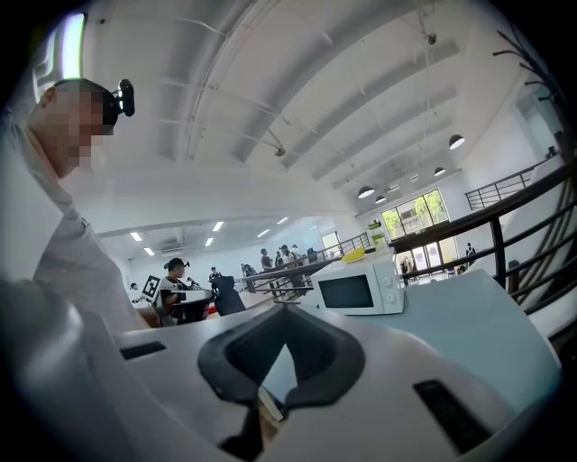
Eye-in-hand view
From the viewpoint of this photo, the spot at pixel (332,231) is 569.7 cm away.
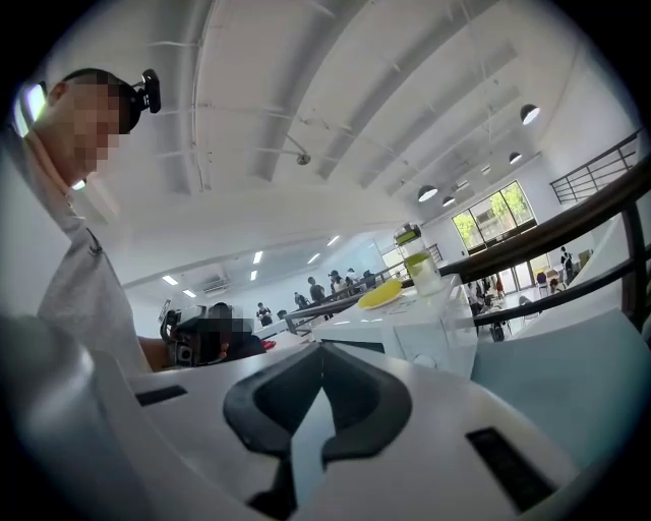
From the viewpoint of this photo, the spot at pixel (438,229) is 569.9 cm away.
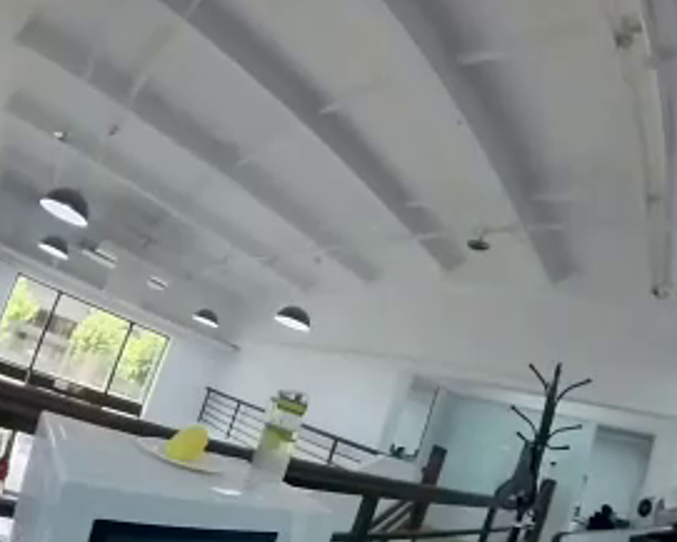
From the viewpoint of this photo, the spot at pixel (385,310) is 574.9 cm away.
